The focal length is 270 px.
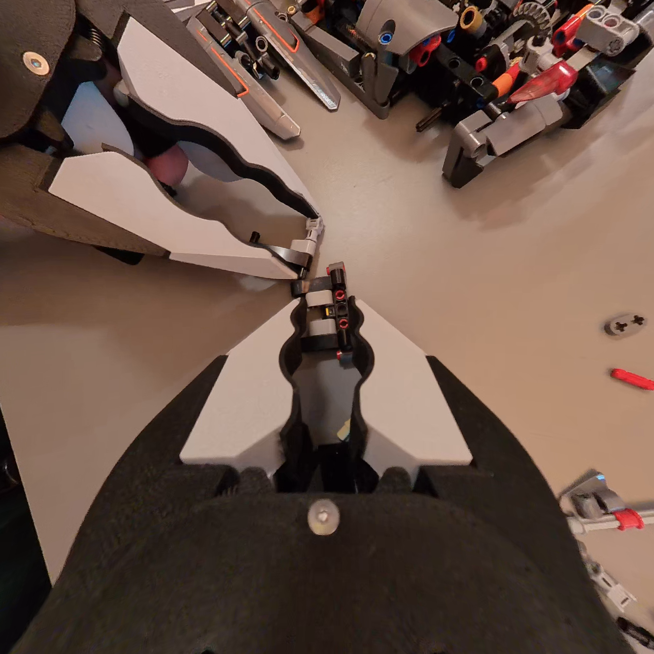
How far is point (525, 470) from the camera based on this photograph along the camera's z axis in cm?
6.1

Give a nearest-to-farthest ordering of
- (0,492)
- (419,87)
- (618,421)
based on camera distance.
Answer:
(618,421)
(419,87)
(0,492)

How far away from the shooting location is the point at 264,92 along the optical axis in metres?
0.174

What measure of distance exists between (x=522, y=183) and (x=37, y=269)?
1.070 feet

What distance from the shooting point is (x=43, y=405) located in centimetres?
18.3

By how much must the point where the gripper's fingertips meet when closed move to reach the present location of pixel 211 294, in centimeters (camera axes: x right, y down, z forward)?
(-7.4, -0.6, 2.2)

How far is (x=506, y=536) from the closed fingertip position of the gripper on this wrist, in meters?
0.120

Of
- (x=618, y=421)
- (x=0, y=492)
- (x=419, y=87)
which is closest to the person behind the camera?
(x=618, y=421)

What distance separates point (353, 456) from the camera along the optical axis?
140mm

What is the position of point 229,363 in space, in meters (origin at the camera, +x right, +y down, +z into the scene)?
(-0.032, 0.012, 0.089)

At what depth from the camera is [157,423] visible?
70 millimetres

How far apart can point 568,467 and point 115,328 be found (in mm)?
266

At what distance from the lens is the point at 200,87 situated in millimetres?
113

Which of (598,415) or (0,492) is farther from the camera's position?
(0,492)

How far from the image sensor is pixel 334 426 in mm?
148

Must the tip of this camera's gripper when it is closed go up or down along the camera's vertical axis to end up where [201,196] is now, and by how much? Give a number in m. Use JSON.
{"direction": "up", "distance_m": 0.074}

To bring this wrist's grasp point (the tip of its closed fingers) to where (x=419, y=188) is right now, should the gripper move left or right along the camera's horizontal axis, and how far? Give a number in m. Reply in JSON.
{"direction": "right", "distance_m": 0.053}

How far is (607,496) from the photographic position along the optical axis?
4.62 inches

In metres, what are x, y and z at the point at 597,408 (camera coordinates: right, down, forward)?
(0.126, 0.038, 0.128)

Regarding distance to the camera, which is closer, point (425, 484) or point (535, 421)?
point (425, 484)

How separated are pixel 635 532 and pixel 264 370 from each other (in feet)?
0.567

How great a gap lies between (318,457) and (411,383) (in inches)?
3.44

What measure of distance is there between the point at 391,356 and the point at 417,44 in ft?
0.471

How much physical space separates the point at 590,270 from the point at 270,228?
175 mm

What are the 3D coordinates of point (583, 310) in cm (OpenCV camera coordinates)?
(12.6, -0.8, 13.5)

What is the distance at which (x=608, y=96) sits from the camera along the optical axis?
0.121 metres

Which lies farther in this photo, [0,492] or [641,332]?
[0,492]
